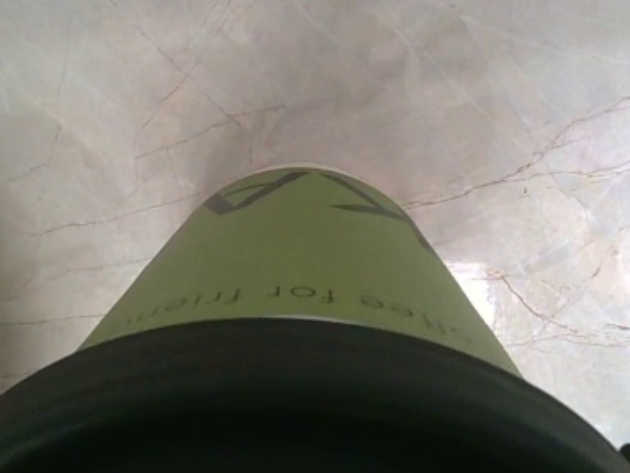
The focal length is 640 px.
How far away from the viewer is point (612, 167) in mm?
159

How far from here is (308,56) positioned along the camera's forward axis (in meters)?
0.148

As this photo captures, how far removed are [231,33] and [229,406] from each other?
10.5 cm

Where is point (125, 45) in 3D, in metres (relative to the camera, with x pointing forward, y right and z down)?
(0.146, -0.044, -0.044)

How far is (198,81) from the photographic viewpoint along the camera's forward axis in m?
0.150

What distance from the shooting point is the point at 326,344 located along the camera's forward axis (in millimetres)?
61

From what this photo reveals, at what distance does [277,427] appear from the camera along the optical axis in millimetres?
66

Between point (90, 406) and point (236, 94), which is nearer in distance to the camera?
point (90, 406)

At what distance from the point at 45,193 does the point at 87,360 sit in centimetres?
11.0

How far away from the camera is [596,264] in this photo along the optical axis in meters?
0.169

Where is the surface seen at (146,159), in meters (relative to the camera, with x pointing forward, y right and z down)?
(0.157, -0.042, -0.019)

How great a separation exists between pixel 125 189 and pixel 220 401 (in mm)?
110

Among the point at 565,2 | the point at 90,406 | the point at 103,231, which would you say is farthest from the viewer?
the point at 103,231

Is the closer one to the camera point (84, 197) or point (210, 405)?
point (210, 405)

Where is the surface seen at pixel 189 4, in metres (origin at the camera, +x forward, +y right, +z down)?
(0.143, -0.028, -0.052)

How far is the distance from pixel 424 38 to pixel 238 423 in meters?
0.108

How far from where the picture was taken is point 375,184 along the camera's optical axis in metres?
0.160

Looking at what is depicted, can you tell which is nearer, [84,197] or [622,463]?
[622,463]

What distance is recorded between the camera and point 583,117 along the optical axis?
15.4 centimetres

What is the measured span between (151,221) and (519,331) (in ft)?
0.337

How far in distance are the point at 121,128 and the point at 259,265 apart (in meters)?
0.082

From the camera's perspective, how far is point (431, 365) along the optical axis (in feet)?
0.198

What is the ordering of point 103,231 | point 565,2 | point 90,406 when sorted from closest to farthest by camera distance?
point 90,406
point 565,2
point 103,231
